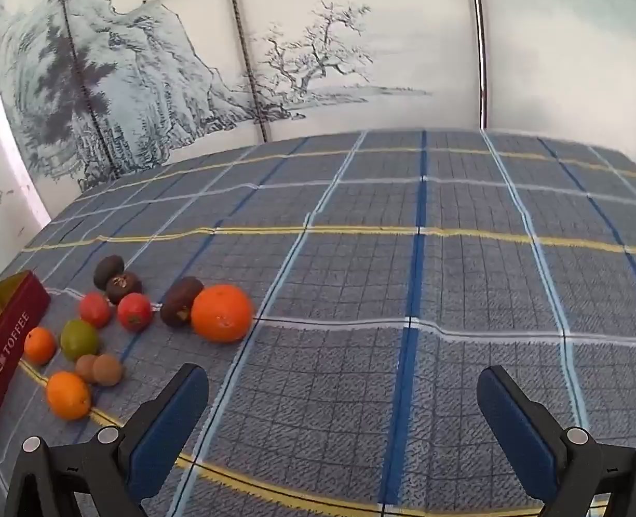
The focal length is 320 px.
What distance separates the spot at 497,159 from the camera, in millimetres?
370 mm
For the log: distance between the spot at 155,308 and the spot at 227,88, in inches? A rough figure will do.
23 in
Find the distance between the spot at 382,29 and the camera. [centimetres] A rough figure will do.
51 cm
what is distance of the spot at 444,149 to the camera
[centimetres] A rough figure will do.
42 cm
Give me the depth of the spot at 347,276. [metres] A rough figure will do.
0.24 m
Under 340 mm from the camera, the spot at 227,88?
No
